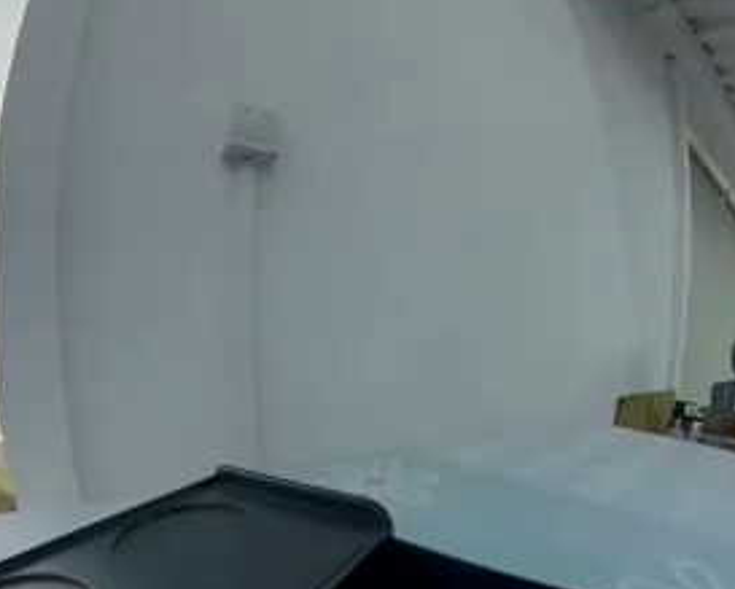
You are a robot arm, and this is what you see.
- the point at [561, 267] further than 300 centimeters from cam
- Nope
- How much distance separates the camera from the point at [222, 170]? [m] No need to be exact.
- Estimated at 0.64 meters.
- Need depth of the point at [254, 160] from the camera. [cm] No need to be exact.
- I'd say 66 centimeters.
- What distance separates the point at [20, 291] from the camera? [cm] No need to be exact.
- Looks like 46 centimeters.
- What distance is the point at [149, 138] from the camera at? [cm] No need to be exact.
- Close to 58 centimeters.
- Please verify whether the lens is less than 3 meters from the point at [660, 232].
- Yep
